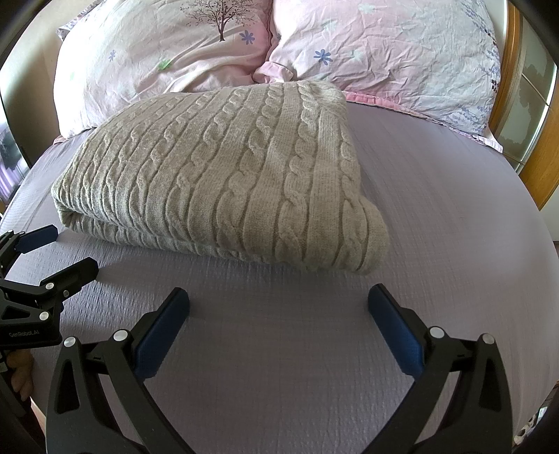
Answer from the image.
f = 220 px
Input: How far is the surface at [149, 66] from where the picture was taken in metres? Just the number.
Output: 0.209
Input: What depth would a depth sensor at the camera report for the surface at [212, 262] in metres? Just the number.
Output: 0.113
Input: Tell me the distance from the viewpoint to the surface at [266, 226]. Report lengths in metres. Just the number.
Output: 0.075
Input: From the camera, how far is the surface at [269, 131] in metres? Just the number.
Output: 0.101
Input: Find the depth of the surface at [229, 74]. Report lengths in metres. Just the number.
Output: 0.243
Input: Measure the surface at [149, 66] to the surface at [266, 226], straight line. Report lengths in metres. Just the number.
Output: 0.335
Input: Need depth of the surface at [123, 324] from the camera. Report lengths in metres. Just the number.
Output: 0.086
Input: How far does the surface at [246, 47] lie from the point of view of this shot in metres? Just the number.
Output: 0.230
